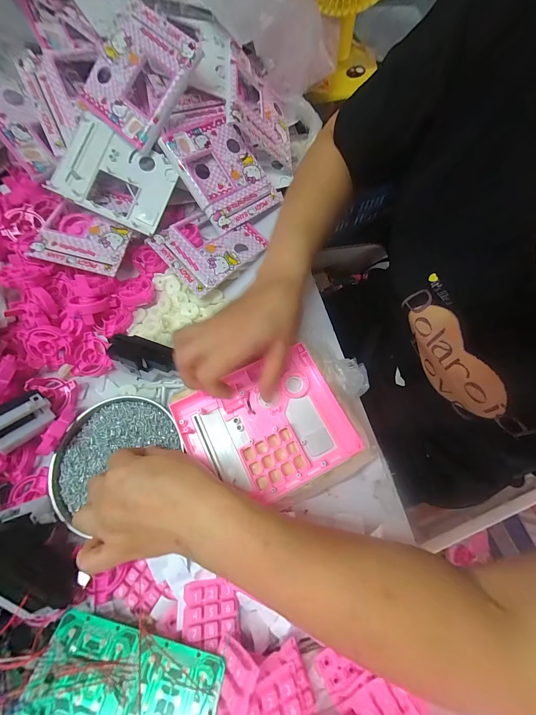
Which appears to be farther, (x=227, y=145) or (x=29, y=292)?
(x=227, y=145)

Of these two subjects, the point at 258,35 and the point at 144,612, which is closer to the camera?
the point at 144,612

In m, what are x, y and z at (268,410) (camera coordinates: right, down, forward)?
(0.001, 0.058, 0.302)

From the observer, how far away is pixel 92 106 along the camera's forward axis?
0.36 meters

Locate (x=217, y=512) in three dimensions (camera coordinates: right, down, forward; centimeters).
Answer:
(-3.6, 11.1, 19.5)

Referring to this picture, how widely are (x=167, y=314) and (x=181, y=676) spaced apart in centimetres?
35.1

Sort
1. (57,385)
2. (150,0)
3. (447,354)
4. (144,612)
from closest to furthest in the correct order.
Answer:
(447,354)
(144,612)
(57,385)
(150,0)

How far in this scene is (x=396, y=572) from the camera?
7.48 inches

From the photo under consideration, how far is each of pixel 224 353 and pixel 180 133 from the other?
1.107 ft

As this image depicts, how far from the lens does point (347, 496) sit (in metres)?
0.30

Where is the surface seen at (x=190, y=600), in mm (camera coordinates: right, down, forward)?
(-71, 224, 252)

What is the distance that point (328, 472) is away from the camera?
0.892 feet

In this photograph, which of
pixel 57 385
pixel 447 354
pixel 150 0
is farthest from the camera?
pixel 150 0

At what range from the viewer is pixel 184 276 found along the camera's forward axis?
364mm

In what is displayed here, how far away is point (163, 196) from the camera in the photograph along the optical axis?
1.271 feet

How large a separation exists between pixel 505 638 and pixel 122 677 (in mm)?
276

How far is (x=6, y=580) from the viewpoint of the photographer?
0.686ft

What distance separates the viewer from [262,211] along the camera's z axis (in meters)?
0.42

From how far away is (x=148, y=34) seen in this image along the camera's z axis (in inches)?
13.61

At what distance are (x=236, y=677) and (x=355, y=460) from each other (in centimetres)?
19.0

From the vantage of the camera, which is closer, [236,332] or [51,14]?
[236,332]

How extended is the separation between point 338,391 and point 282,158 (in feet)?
1.24

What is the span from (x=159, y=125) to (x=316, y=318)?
0.33 metres
